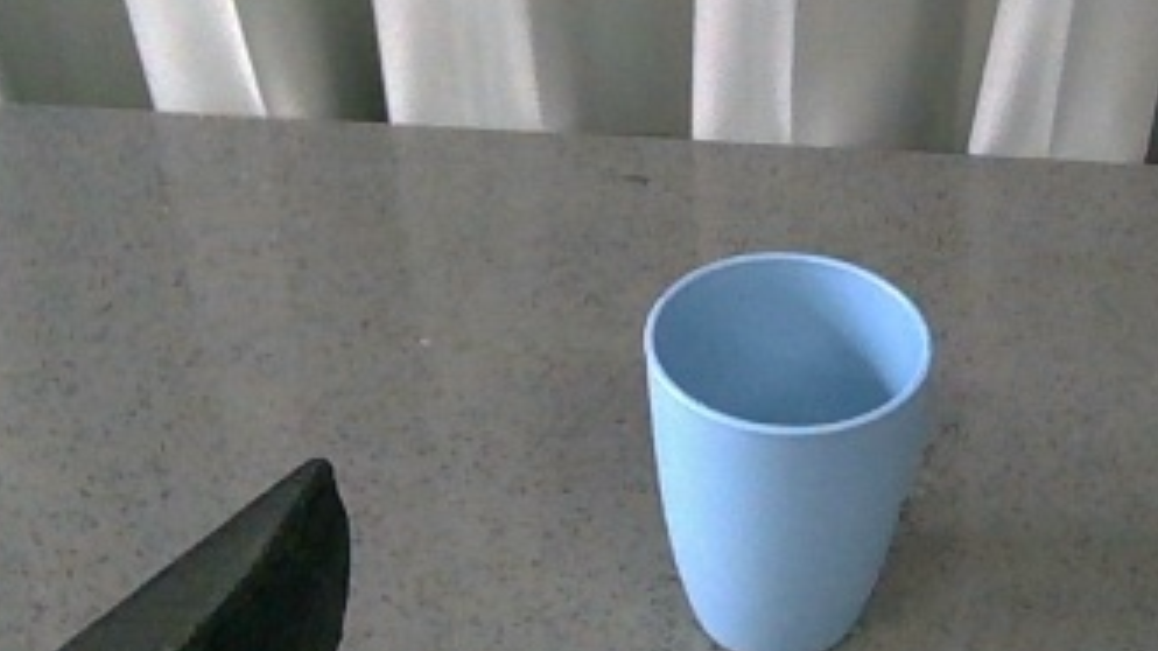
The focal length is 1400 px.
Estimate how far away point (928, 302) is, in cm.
57.5
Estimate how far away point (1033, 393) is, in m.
0.53
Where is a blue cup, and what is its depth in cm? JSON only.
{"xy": [788, 449], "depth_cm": 34.9}
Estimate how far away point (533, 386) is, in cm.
52.2
